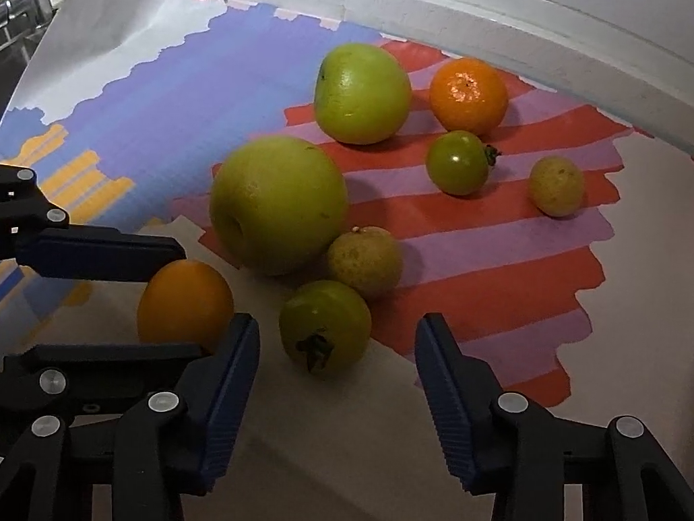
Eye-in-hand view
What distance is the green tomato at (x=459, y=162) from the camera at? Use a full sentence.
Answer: From where the picture was taken, the green tomato at (x=459, y=162) is about 0.168 meters away.
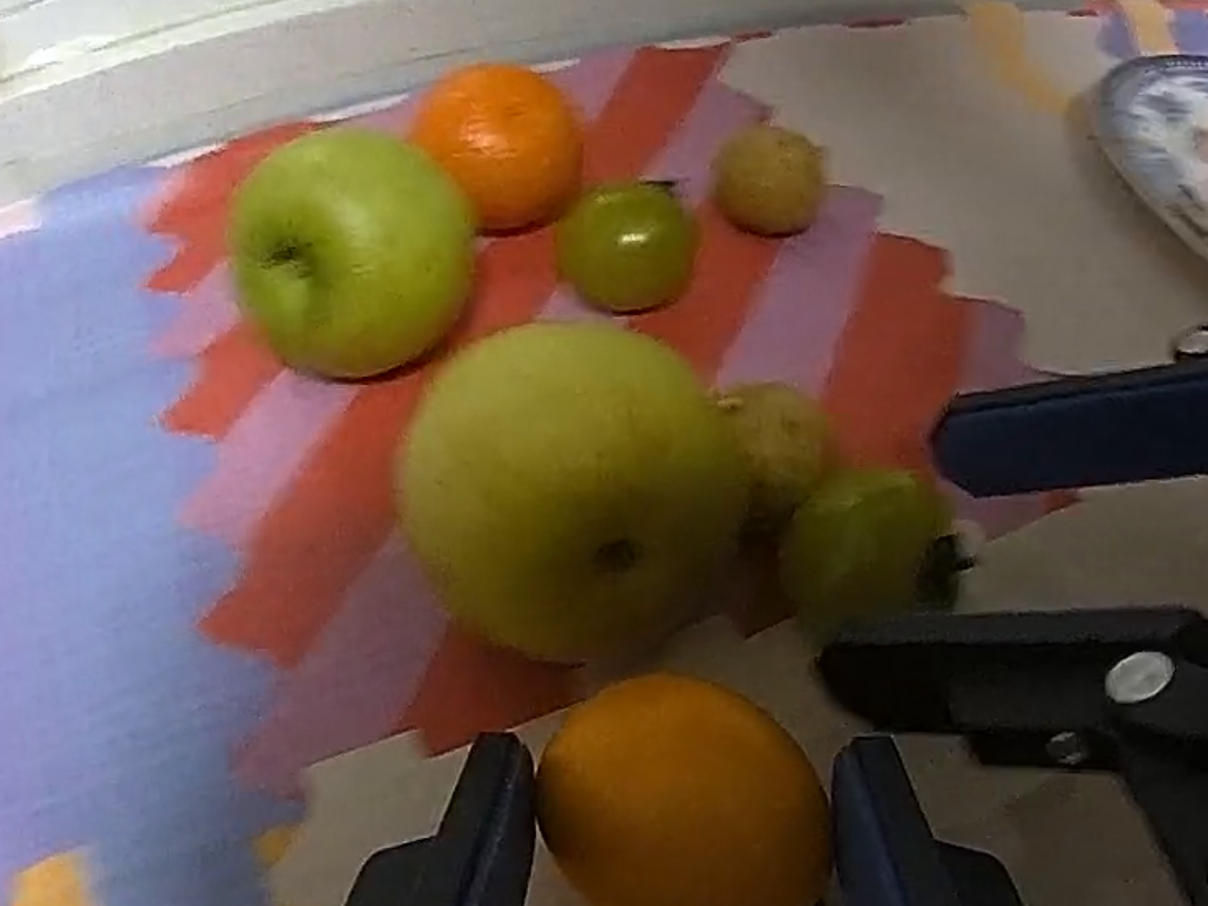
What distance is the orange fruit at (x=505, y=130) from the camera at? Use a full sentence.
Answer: From where the picture was taken, the orange fruit at (x=505, y=130) is about 0.216 meters away.
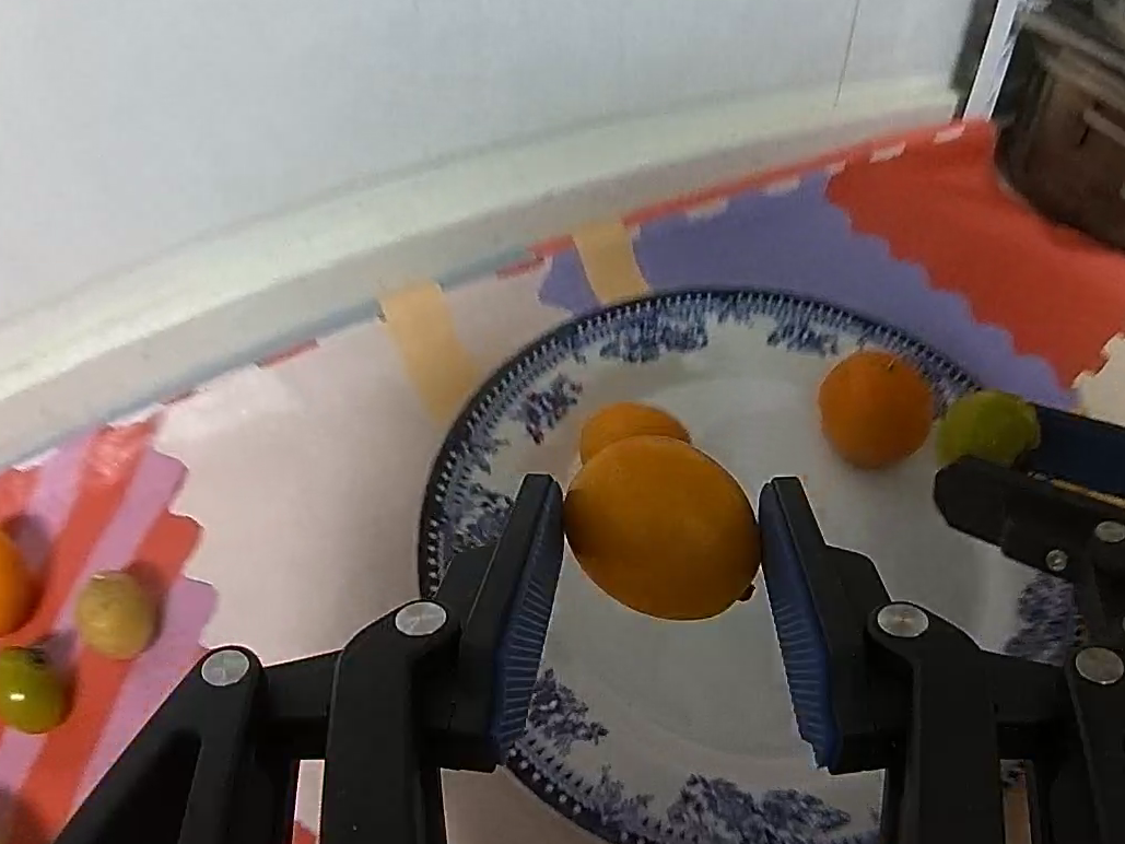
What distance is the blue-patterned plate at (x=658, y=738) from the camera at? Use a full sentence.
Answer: From where the picture was taken, the blue-patterned plate at (x=658, y=738) is about 0.151 meters away.
